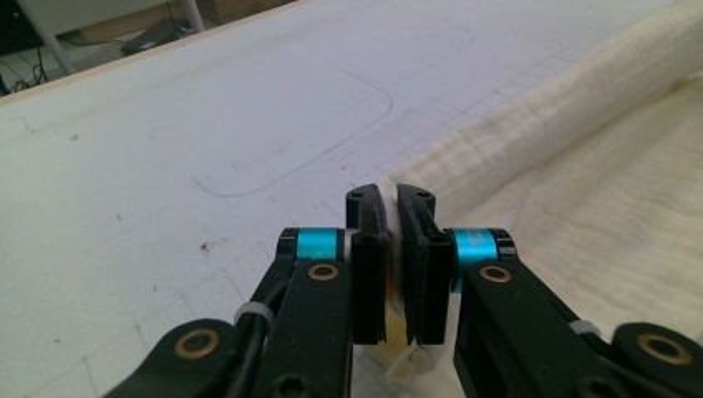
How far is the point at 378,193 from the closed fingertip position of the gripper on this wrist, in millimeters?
13

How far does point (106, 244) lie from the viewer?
177 millimetres

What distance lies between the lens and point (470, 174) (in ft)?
0.478

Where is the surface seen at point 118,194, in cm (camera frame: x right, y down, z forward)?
(-13.2, -0.2, 20.2)

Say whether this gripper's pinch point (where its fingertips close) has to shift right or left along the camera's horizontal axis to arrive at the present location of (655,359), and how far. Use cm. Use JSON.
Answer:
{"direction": "right", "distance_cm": 3.3}

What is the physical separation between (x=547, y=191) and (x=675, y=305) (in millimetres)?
64

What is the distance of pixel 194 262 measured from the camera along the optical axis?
166mm

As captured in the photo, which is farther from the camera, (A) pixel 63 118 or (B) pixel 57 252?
(A) pixel 63 118

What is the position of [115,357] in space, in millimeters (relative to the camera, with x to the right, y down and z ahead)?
(-91, 61, 137)

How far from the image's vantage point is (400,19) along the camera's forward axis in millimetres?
363

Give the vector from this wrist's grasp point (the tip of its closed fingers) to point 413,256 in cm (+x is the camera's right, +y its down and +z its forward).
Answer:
(0.5, 0.6, -3.1)

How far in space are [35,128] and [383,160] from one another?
25.1 centimetres

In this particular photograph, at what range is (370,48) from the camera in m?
0.317

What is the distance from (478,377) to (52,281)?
188mm

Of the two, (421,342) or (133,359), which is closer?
(421,342)

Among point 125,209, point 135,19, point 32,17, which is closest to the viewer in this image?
point 125,209

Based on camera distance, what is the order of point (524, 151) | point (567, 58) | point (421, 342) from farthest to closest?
point (567, 58) → point (524, 151) → point (421, 342)

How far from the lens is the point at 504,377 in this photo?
54 millimetres

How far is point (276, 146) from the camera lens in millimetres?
225

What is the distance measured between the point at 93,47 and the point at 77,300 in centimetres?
241.5

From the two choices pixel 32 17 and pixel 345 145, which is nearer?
pixel 345 145

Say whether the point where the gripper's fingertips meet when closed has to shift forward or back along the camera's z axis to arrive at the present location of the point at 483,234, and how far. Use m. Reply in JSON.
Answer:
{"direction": "back", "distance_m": 0.032}

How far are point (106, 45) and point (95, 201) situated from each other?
7.613 feet

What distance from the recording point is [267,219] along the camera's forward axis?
0.182 metres

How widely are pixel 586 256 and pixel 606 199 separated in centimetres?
3.7

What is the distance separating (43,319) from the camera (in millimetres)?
150

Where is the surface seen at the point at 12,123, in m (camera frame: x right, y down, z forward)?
(-0.249, -0.055, 0.262)
